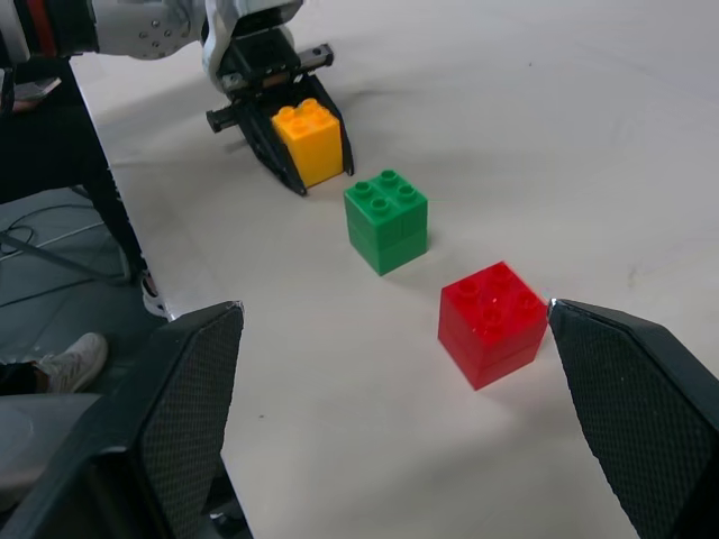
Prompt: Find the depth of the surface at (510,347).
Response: around 0.167 metres

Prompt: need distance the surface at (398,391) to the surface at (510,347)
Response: around 0.048 metres

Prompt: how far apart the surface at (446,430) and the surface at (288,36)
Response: around 0.260 metres

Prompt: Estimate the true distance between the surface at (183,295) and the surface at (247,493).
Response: around 0.111 metres

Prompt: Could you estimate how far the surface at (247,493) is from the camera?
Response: around 0.163 metres

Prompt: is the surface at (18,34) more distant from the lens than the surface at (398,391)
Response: yes

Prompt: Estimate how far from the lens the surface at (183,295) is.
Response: around 0.234 metres

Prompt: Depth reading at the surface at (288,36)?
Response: around 0.292 metres

